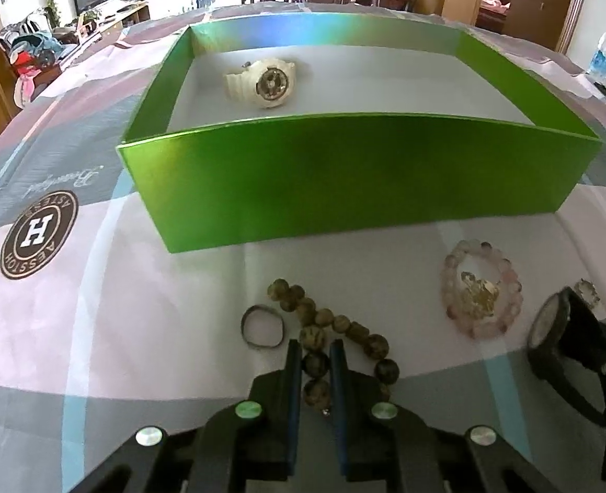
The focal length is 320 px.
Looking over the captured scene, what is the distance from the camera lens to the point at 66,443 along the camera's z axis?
0.330 feet

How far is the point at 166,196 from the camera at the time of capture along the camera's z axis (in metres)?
0.132

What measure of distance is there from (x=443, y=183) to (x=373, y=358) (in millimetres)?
94

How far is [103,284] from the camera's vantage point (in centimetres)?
15.4

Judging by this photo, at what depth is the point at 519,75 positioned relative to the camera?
0.198 m

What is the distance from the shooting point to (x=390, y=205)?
16.3cm

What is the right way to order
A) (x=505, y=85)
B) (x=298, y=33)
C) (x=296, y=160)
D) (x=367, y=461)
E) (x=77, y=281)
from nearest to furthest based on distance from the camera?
(x=367, y=461) < (x=296, y=160) < (x=77, y=281) < (x=505, y=85) < (x=298, y=33)

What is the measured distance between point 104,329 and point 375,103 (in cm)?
26.8

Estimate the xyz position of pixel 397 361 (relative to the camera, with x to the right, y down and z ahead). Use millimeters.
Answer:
(42, 51, 133)

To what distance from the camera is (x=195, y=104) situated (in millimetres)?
254

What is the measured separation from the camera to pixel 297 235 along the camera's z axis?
17.1cm

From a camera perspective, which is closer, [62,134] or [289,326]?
[289,326]

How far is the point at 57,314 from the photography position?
0.141 m

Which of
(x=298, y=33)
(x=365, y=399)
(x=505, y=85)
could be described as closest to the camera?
(x=365, y=399)

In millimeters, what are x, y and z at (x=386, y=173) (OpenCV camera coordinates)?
(38, -34, 143)

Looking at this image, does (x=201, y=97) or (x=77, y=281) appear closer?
(x=77, y=281)

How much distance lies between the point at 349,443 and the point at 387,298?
93 mm

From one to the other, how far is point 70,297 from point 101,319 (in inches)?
1.19

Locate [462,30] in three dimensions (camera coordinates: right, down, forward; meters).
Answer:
(0.164, -0.232, 0.252)

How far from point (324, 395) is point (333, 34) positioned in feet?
0.972

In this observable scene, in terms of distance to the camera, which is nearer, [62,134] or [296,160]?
[296,160]

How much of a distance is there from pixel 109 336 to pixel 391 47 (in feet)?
1.103

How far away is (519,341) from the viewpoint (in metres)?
0.136
